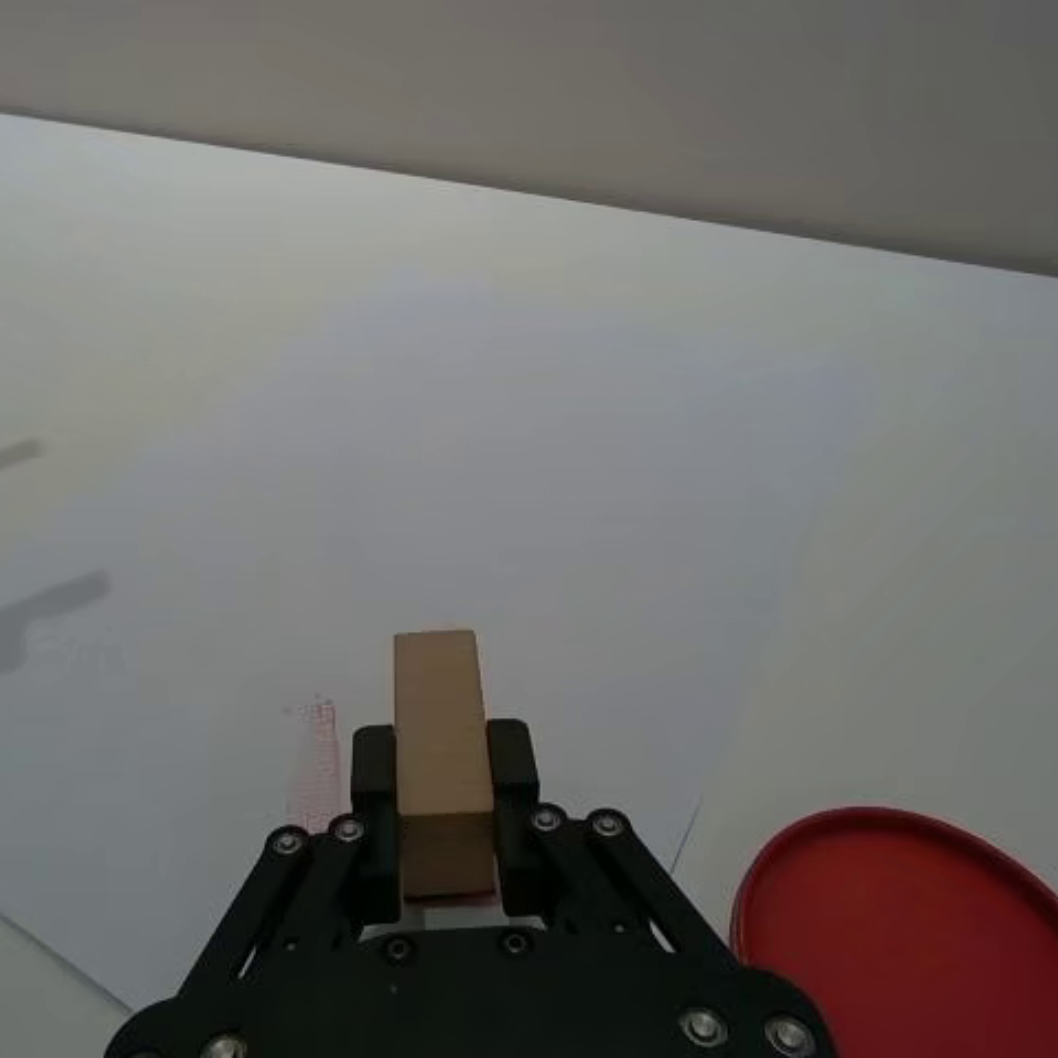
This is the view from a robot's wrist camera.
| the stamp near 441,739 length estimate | 54mm |
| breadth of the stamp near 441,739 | 18mm |
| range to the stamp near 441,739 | 169mm |
